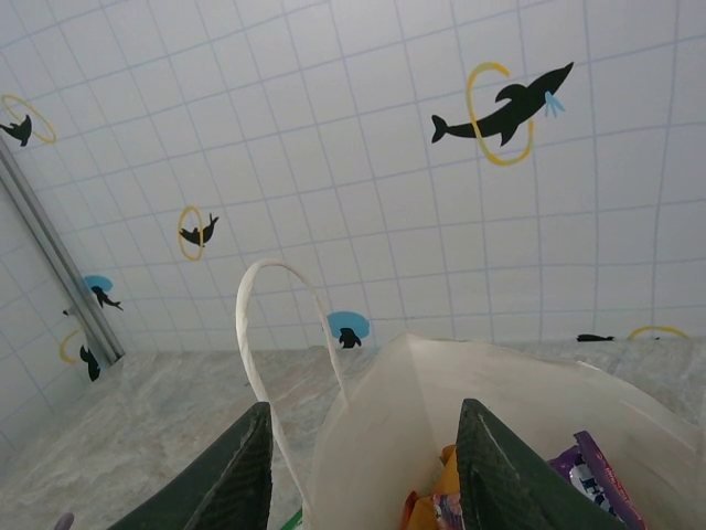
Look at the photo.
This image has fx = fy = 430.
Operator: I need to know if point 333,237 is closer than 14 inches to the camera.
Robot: Nope
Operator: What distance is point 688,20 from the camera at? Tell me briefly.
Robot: In this image, the depth of point 688,20 is roughly 17.6 inches.
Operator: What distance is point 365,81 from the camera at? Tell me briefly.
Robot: From the lens, point 365,81 is about 22.3 inches away.
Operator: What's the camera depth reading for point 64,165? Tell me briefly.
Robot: The distance from the camera to point 64,165 is 30.4 inches.
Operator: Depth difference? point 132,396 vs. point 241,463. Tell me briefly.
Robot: Along the optical axis, point 132,396 is offset behind point 241,463 by 27.8 inches.
